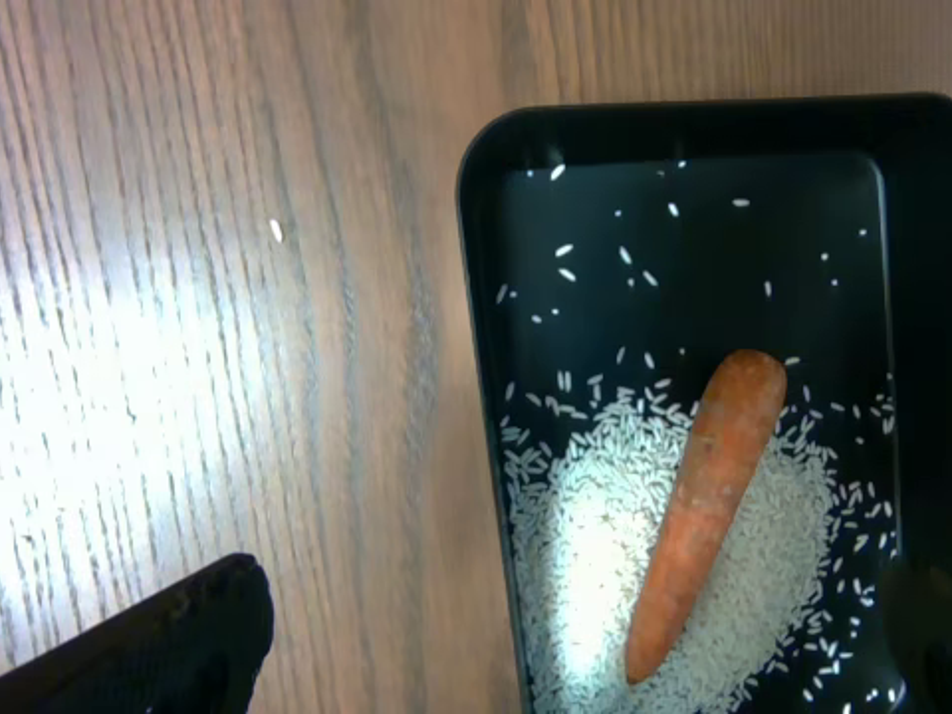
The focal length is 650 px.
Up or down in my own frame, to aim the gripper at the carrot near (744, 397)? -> Go down.
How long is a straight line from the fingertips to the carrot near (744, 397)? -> I'd put it at 14.3cm.
